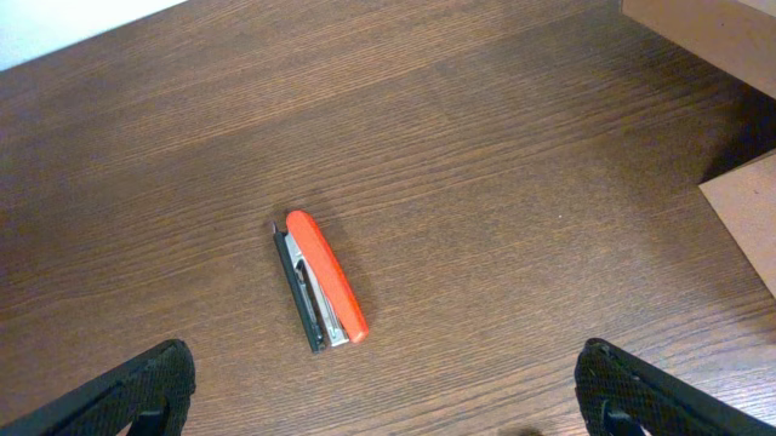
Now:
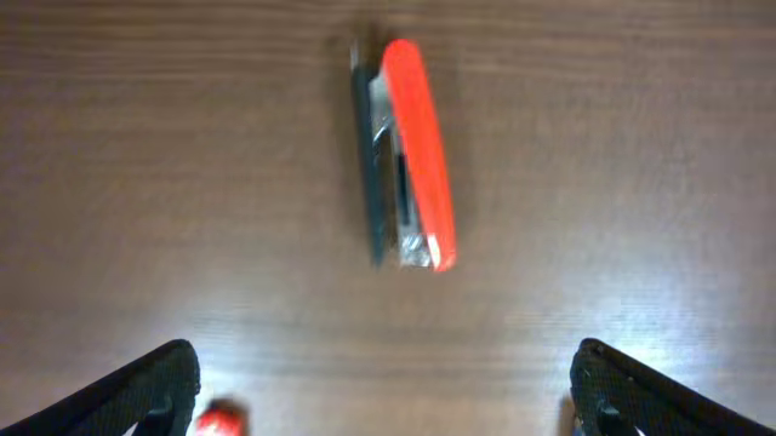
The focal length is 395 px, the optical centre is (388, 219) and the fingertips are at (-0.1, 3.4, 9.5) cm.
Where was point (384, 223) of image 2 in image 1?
[315, 321]
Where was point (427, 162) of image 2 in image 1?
[326, 271]
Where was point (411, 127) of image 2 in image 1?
[309, 254]
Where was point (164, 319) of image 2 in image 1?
out of view
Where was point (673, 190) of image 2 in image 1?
[497, 245]
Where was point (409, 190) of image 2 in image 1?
[321, 293]
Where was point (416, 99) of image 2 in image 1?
[310, 238]
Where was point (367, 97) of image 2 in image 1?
[285, 246]
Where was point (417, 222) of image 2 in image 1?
[332, 312]
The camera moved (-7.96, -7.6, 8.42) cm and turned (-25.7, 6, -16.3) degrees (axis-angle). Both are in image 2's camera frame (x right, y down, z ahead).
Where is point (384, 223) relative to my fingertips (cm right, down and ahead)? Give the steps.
Match in image 1: (315, 321)
Lens distortion: small
With the camera's turn undone = (315, 321) rotated by (25.7, -6, 16.3) degrees = (270, 112)
Disparity in x = 270 - 384 = -114 px
Pixels from centre = 270 - 388 = -118 px
Depth = (focal length · move right - pixels from centre · move ahead) / disparity = (395 · (-7.96) - (-118) · 8.42) / (-114) = (-3144.2 - (-993.56)) / (-114) = -2150.64 / (-114) = 18.9 cm
Right of the camera = (x - centre x) · depth / focal length = (384 - 388) · 18.9 / 395 = -0.2 cm
Down from the camera = (y - centre y) · depth / focal length = (223 - 219) · 18.9 / 395 = 0.2 cm
From the fingertips = (right, down, depth) - fingertips = (-0.2, 0.2, 18.9) - (-0.1, 3.4, 9.5) = (-0.1, -3.2, 9.4) cm
Between the fingers? no
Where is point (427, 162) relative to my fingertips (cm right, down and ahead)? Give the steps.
Match in image 1: (326, 271)
Lens distortion: small
With the camera's turn undone = (326, 271) rotated by (25.7, -6, 16.3) degrees = (292, 62)
Disparity in x = 292 - 427 = -135 px
Pixels from centre = 292 - 388 = -96 px
Depth = (focal length · move right - pixels from centre · move ahead) / disparity = (395 · (-7.96) - (-96) · 8.42) / (-135) = (-3144.2 - (-808.32)) / (-135) = -2335.88 / (-135) = 17.3 cm
Right of the camera = (x - centre x) · depth / focal length = (427 - 388) · 17.3 / 395 = 1.7 cm
Down from the camera = (y - centre y) · depth / focal length = (162 - 219) · 17.3 / 395 = -2.5 cm
From the fingertips = (right, down, depth) - fingertips = (1.7, -2.5, 17.3) - (-0.1, 3.4, 9.5) = (1.8, -5.9, 7.8) cm
Between the fingers? no
